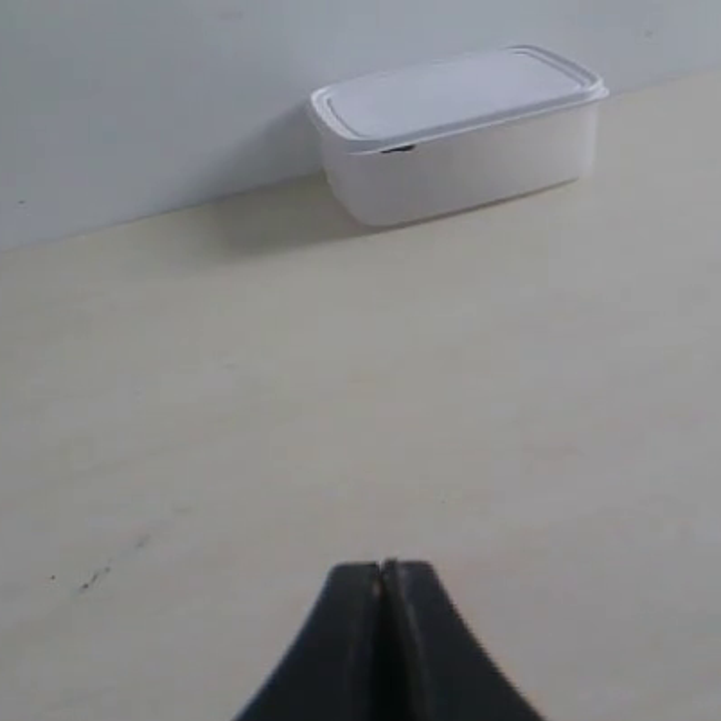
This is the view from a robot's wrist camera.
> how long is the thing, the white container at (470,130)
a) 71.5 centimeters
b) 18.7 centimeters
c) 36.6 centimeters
b) 18.7 centimeters
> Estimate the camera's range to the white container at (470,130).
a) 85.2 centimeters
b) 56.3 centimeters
b) 56.3 centimeters
